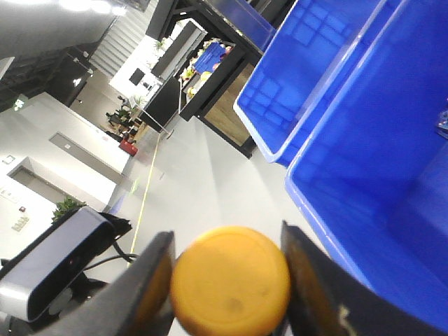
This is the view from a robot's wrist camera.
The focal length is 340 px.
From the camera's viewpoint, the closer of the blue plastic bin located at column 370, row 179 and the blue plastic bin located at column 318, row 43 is the blue plastic bin located at column 370, row 179.
